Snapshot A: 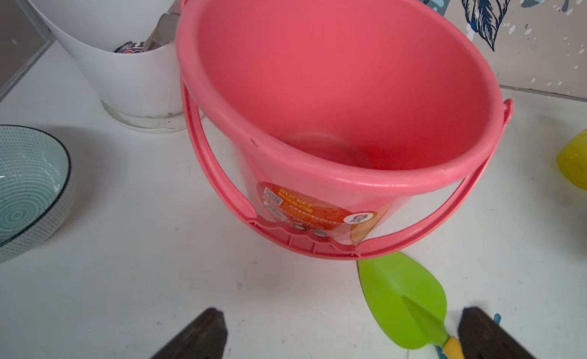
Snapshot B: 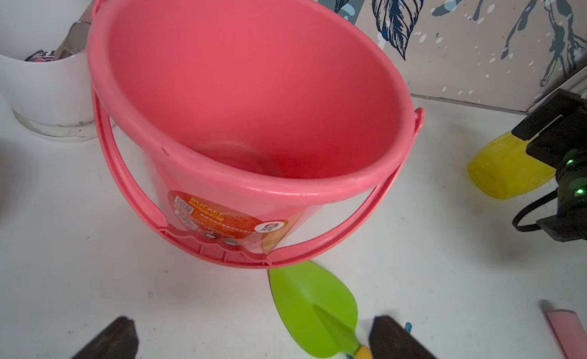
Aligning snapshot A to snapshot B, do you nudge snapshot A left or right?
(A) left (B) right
A

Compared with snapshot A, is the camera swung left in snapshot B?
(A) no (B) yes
A

